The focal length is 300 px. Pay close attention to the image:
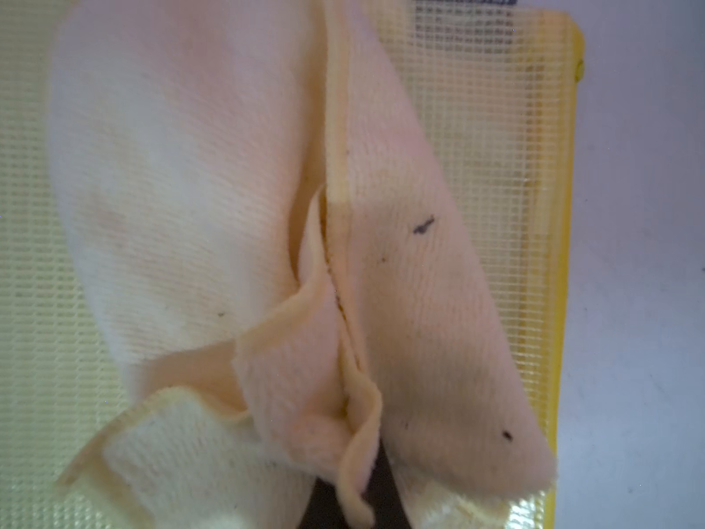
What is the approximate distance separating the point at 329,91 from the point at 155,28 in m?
0.052

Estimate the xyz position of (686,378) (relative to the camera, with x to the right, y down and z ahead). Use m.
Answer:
(0.130, 0.041, 0.108)

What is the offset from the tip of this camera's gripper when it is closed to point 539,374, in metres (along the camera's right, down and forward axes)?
(0.065, -0.012, 0.012)

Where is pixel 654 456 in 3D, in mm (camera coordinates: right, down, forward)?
(117, 70, 109)

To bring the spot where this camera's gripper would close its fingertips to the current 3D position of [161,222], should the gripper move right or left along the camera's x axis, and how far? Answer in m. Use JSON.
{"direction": "left", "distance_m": 0.062}

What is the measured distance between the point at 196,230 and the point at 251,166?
0.025 meters

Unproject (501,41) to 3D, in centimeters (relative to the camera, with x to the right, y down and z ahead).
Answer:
(5.3, -7.4, 10.2)

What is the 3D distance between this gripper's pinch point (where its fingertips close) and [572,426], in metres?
0.080

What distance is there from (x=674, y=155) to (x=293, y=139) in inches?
5.54

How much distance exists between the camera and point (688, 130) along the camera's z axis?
0.106 m

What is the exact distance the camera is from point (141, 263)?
91mm

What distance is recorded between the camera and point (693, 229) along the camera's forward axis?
0.106m

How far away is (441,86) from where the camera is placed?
4.00 inches

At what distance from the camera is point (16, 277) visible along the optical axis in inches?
3.91

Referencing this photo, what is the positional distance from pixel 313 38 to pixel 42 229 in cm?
10.2

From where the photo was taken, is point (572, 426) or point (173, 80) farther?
point (572, 426)

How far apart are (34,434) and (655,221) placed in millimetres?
230

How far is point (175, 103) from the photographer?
85 millimetres

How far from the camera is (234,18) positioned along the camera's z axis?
8.6 centimetres

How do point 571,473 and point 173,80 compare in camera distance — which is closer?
point 173,80

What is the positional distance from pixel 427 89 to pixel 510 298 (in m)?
0.076

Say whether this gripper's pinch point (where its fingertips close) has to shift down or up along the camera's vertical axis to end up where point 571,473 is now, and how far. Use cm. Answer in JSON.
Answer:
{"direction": "down", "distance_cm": 2.4}

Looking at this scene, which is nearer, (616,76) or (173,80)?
(173,80)

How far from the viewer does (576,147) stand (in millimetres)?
105

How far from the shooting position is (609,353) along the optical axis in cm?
10.8
